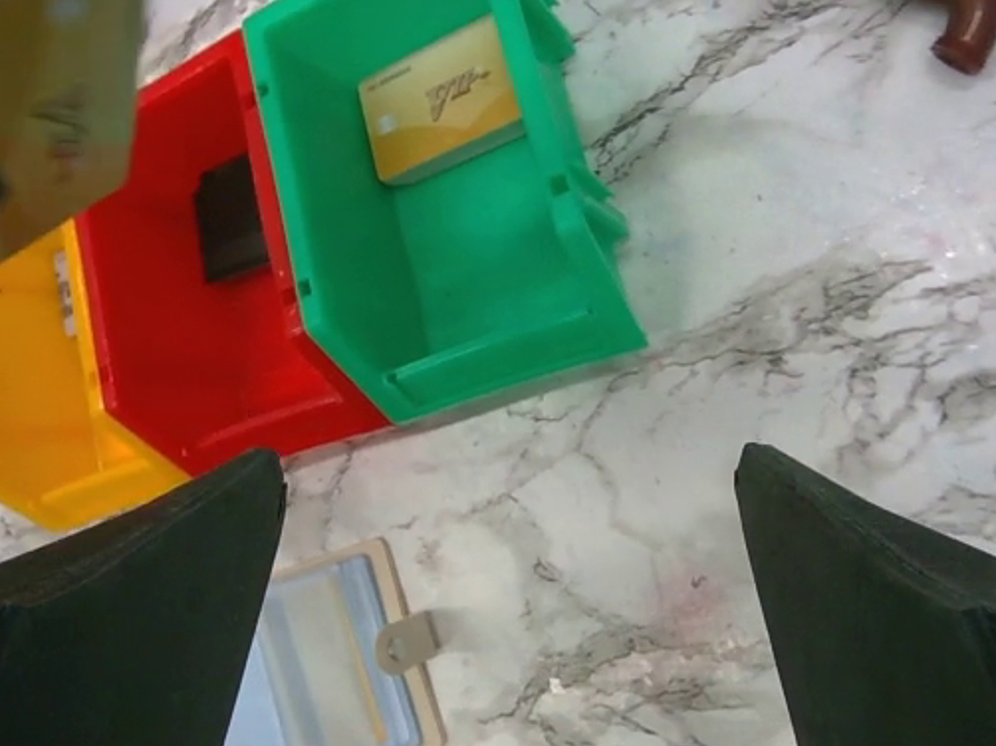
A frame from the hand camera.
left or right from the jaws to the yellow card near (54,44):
left
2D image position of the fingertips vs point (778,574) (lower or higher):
higher
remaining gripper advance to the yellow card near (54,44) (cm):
7.6
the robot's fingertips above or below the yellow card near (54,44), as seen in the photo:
below
